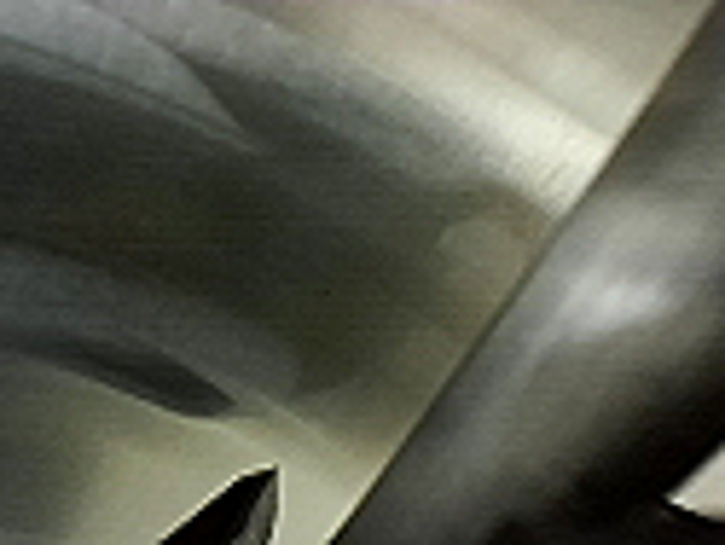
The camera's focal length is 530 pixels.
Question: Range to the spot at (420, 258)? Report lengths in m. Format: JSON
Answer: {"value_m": 0.125}

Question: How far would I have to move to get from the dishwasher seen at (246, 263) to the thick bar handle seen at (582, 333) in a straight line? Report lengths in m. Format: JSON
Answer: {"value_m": 0.079}

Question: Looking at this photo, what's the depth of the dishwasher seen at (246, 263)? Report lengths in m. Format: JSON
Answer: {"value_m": 0.127}

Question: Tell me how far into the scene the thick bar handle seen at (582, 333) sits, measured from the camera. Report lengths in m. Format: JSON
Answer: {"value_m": 0.116}

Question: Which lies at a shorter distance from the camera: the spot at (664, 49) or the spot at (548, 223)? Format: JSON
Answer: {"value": "spot at (664, 49)"}

